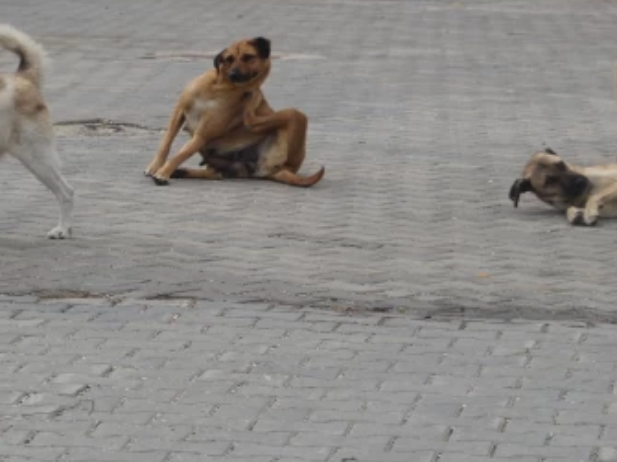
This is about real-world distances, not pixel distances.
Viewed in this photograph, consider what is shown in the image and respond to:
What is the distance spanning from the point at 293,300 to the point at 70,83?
7833 millimetres

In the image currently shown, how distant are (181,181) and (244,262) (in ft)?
8.00

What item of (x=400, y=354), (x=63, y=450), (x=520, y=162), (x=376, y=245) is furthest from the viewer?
(x=520, y=162)

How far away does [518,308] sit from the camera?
7898 millimetres

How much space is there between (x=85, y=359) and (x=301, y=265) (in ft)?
6.83

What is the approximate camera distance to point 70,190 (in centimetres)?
911

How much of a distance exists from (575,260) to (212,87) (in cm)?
293

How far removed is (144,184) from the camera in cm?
1078

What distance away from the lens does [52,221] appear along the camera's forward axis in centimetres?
955

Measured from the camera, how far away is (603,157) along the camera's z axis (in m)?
12.1

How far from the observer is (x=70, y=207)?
29.8 feet

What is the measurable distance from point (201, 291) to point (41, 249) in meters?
1.21

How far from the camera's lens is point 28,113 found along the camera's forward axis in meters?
8.86

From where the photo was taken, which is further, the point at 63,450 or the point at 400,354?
the point at 400,354

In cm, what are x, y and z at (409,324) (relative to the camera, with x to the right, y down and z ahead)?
(42, 39, 753)

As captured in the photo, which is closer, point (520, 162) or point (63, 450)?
point (63, 450)

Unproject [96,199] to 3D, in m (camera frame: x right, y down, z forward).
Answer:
(-1.21, -0.18, 10.21)

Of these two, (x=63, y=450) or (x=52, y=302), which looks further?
(x=52, y=302)

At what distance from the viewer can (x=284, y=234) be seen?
9412mm

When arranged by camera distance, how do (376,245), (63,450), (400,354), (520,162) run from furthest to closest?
(520,162) > (376,245) > (400,354) > (63,450)

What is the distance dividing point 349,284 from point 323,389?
182cm

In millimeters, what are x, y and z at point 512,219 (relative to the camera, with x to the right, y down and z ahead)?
(1132, -62, 10005)

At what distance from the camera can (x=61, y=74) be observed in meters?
15.9
